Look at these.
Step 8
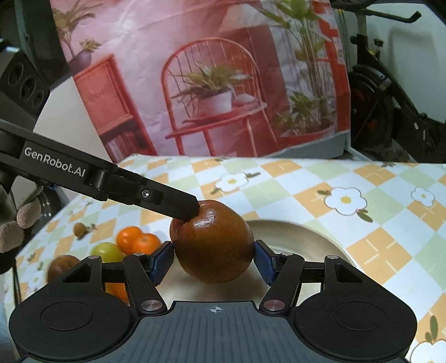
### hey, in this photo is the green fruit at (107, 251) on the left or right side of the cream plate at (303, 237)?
left

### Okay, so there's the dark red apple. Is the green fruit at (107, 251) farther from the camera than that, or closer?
farther

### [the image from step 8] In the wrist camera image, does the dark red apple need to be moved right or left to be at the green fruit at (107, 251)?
left

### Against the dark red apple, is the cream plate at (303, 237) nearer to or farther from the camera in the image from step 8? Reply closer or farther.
farther

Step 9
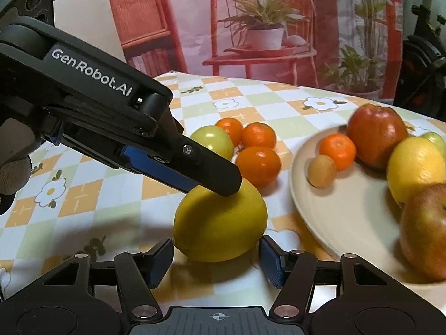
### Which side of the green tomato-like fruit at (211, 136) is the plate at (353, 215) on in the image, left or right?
right

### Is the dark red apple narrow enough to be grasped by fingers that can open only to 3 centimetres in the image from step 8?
no

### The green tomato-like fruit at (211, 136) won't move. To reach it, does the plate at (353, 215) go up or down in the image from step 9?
up

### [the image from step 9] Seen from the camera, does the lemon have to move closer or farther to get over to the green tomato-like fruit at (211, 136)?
farther

